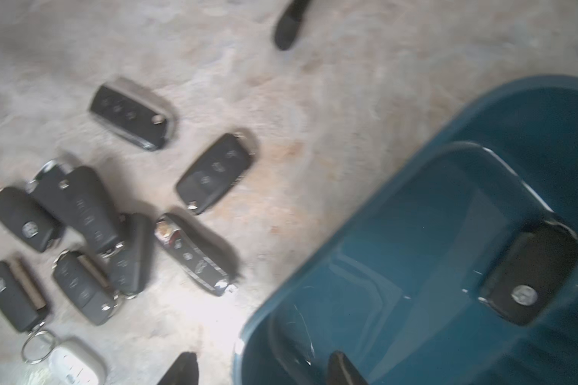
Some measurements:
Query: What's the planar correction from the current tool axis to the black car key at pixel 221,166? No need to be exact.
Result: To center the black car key at pixel 221,166 on the tool axis, the gripper moves 3 cm left and 3 cm up.
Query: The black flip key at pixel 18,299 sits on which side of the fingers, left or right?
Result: I'd say left.
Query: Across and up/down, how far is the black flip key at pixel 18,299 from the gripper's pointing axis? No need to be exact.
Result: The gripper should go 23 cm left and 9 cm down.
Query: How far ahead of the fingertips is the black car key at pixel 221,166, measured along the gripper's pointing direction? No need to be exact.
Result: Around 13 cm to go.
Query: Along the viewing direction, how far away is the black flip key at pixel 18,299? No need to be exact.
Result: Somewhere near 24 cm.
